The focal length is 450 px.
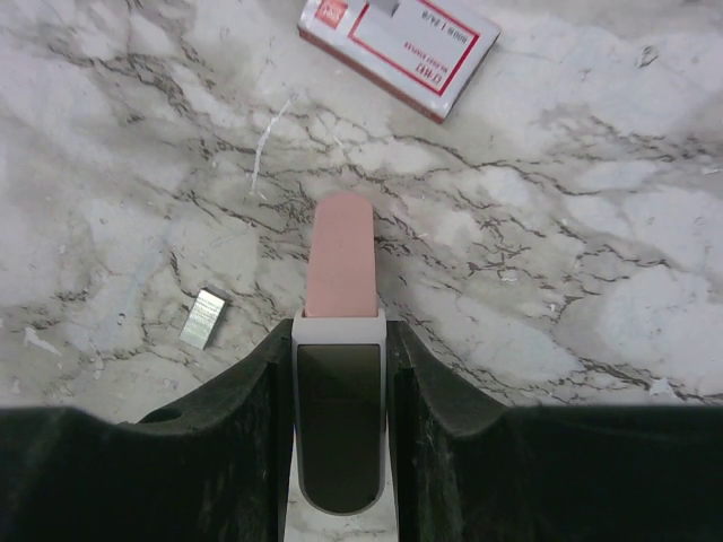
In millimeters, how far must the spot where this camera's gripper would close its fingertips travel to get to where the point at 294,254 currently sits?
53

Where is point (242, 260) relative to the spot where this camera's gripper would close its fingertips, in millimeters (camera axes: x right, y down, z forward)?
(-45, -24, 42)

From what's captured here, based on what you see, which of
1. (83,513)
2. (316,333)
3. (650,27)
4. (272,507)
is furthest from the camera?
(650,27)

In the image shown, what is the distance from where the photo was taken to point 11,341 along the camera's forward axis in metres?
0.203

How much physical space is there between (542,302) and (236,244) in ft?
0.429

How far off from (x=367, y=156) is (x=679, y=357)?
153mm

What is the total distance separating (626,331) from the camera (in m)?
0.182

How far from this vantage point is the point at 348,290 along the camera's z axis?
13.4 centimetres

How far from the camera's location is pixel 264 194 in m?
0.188

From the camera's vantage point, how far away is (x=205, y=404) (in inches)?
3.14

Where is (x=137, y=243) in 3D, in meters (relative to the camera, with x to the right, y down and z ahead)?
(-0.099, -0.013, 0.194)

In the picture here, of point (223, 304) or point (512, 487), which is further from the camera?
point (223, 304)

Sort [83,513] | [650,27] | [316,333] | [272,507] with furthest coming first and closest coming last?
[650,27] → [316,333] → [272,507] → [83,513]

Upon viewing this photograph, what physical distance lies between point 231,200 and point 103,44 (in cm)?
8.6

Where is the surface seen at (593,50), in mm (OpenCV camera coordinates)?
(90, -87, 172)

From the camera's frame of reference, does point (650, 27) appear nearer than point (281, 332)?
No

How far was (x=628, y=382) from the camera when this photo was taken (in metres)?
0.183

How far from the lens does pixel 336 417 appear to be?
0.124 meters

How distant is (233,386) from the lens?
90 millimetres

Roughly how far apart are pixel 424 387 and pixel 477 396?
0.034 ft

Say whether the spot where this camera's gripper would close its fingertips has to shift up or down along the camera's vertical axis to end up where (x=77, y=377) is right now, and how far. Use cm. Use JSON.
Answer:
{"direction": "down", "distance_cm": 3.0}

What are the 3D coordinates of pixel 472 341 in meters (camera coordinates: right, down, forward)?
(0.046, 0.029, 0.187)

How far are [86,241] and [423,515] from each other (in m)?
0.186

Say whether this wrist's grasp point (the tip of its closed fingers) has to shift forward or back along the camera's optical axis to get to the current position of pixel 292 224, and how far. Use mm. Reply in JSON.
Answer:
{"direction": "forward", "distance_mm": 39}

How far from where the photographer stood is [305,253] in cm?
18.8

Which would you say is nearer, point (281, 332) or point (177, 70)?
point (281, 332)

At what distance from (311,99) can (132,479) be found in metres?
0.165
